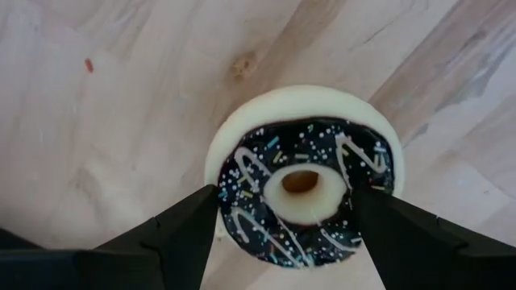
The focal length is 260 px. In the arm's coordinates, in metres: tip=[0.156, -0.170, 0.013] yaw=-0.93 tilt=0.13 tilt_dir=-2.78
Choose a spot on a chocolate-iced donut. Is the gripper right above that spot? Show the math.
Chocolate-iced donut: at (302, 189)
Spot straight below the gripper: (284, 193)
Error right in the image ~ 0.008 m
Error up in the image ~ 0.000 m
Image right, in the arm's axes = (cos(yaw), sin(yaw)) = (cos(-0.93), sin(-0.93)) = (0.598, -0.802)
Image up, in the arm's axes = (-sin(yaw), cos(yaw)) = (0.802, 0.598)
Move = error right * image right + error up * image up = 0.008 * (0.598, -0.802) + 0.000 * (0.802, 0.598) = (0.005, -0.006) m
Target = tip + move = (0.156, -0.170) + (0.005, -0.006) = (0.161, -0.176) m
Distance to move = sqrt(0.005**2 + (-0.006)**2) = 0.008 m
Lined up (within 0.02 m)? 0.008 < 0.02, so yes
